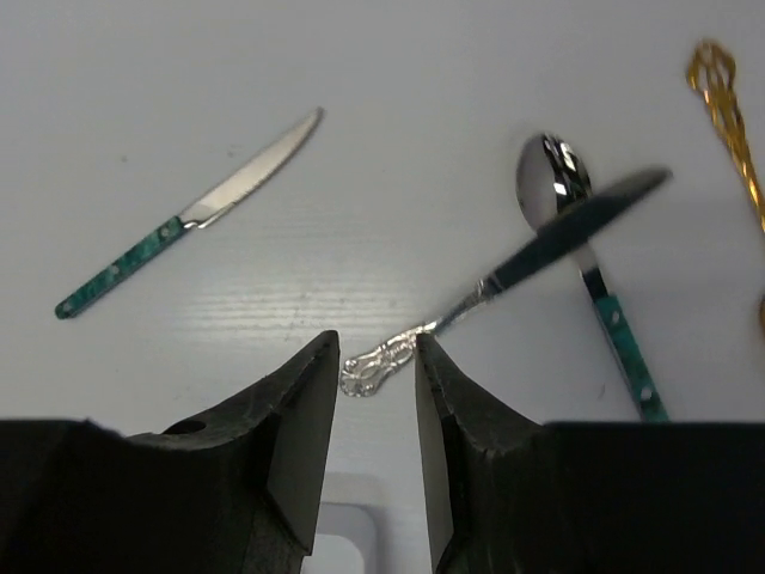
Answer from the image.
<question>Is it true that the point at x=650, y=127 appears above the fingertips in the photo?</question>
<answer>yes</answer>
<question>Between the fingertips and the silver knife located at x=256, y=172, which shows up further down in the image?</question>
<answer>the fingertips</answer>
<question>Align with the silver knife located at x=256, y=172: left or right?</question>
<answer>left</answer>
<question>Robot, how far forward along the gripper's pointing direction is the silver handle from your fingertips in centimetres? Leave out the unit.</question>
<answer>6.7</answer>
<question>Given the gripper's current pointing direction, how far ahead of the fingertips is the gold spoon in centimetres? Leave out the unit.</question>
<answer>17.8</answer>
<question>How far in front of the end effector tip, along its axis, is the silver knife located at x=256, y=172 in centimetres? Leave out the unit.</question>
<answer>17.0</answer>
